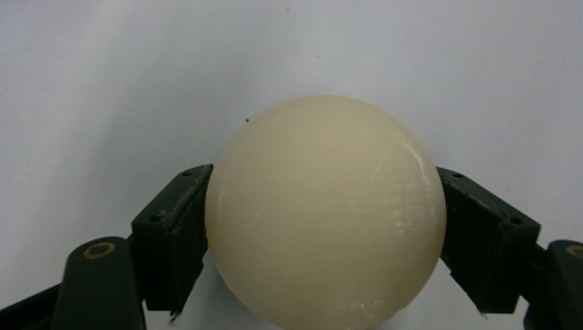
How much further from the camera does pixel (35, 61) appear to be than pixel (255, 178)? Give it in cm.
Around 3.6 centimeters, I think.
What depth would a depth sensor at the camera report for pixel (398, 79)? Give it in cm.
11.6 centimeters from the camera.
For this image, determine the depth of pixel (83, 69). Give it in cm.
I'd estimate 11.2 centimeters.
